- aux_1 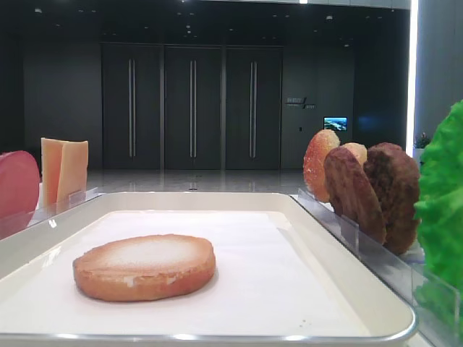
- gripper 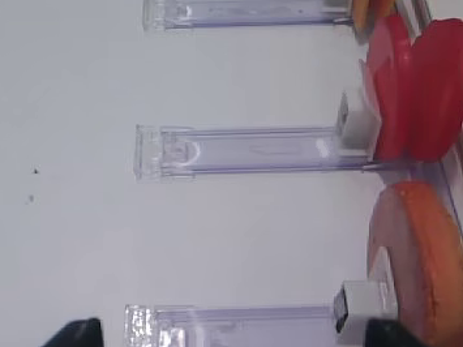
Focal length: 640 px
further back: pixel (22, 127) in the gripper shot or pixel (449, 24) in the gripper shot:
Pixel (22, 127) in the gripper shot
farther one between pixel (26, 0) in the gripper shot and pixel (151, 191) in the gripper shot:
Pixel (26, 0) in the gripper shot
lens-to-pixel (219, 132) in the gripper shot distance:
41.4 cm
